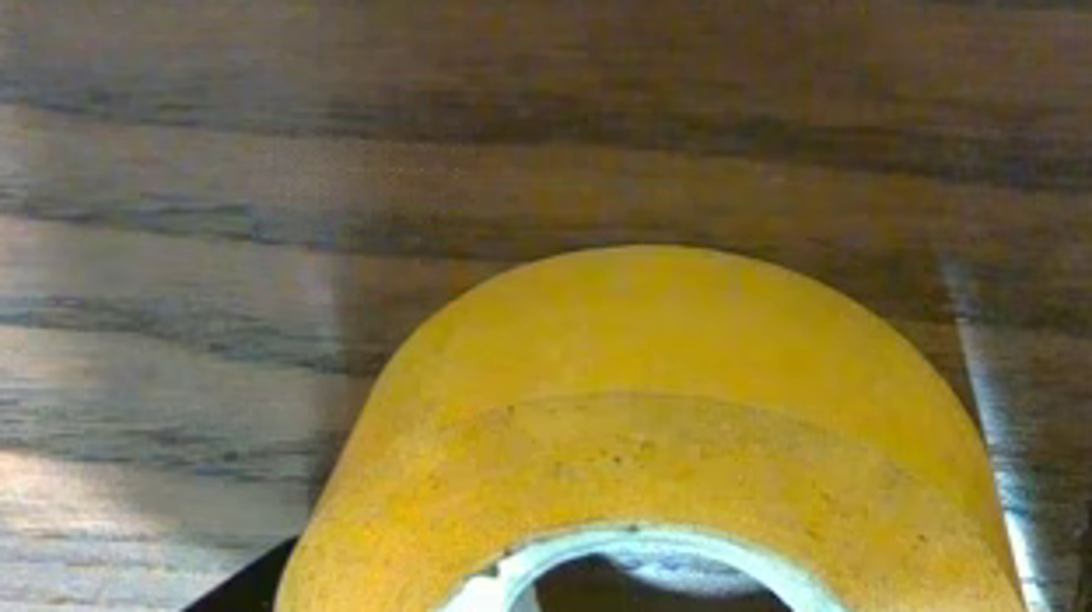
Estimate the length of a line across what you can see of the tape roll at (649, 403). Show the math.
Real size ≈ 4.4 cm
Opposite edges: (302, 536), (1002, 536)
Size in pixels = 1002 − 302 = 700 px
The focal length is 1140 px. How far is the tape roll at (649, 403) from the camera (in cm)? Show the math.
Depth = focal length × real size / size in pixels = 1140 × 4.4 / 700 = 7.2 cm
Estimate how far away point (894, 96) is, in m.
0.076
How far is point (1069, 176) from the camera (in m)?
0.078
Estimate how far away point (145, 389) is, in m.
0.089
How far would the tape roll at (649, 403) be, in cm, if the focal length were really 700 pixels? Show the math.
Depth = focal length × real size / size in pixels = 700 × 4.4 / 700 = 4.4 cm
